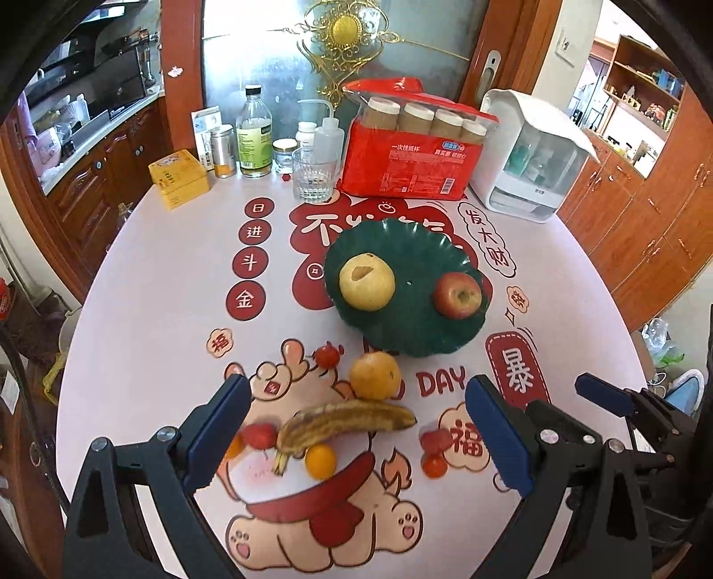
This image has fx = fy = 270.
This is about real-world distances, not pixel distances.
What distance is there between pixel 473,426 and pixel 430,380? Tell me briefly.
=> roughly 8 cm
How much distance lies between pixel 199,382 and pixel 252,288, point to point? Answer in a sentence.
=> The distance is about 15 cm.
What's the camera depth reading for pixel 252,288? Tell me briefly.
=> About 36 cm.
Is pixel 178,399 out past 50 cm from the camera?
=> No.
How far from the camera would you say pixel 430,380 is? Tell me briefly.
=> Approximately 32 cm.
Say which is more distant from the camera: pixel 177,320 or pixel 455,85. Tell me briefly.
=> Pixel 455,85, by depth.
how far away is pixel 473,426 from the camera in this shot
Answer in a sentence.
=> It's about 29 cm away.
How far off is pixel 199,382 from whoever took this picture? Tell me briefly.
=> Looks like 27 cm.
